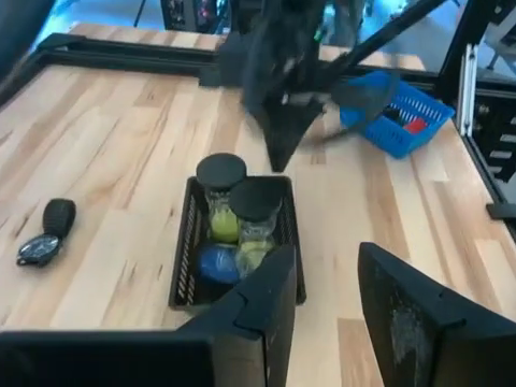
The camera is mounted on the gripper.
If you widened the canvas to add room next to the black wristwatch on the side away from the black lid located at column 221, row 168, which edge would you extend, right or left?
left
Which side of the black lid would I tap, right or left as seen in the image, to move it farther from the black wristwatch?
left
